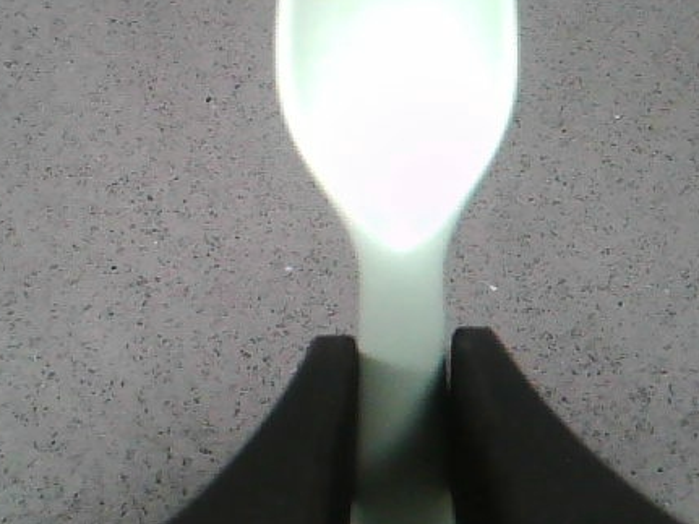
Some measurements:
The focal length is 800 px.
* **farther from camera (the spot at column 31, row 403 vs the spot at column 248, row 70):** The spot at column 248, row 70.
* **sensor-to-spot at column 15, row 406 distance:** 41.1 cm.
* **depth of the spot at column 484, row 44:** 13.6 cm.
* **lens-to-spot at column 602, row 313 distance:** 43.6 cm.
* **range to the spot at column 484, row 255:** 45.1 cm.
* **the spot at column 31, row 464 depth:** 39.9 cm.
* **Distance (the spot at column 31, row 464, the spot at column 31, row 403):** 3.0 cm.
